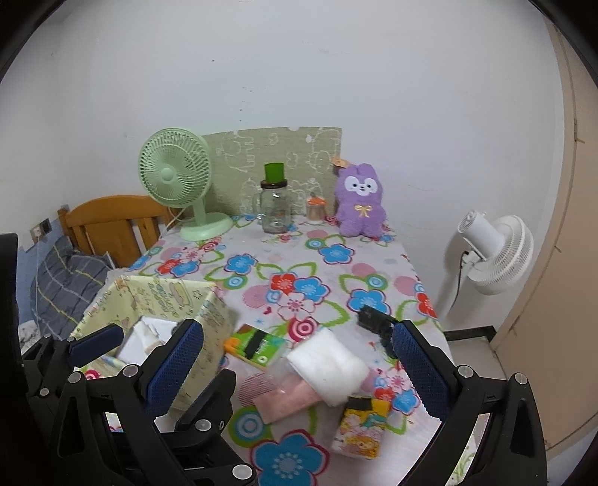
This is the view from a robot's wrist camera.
Between the point at column 305, row 155 and the point at column 173, row 178, the greater distance from the camera belongs to the point at column 305, row 155.
From the viewpoint of this photo, the point at column 123, row 261 is 89.7 centimeters away.
The point at column 354, row 103 is at a depth of 55.0 centimeters.
